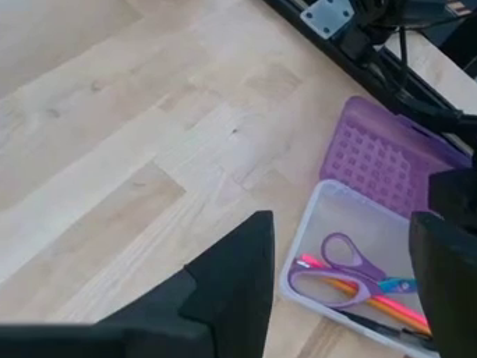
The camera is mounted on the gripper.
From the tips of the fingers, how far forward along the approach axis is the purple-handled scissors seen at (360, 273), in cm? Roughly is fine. Looks like 31 cm.
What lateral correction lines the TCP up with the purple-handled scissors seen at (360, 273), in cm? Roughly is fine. It comes to 5 cm to the right.
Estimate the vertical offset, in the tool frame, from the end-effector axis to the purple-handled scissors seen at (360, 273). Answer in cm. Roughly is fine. The gripper should go 23 cm down.
